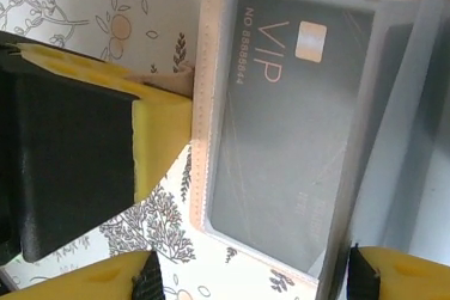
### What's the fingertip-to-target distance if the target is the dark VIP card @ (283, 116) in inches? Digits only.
2.5

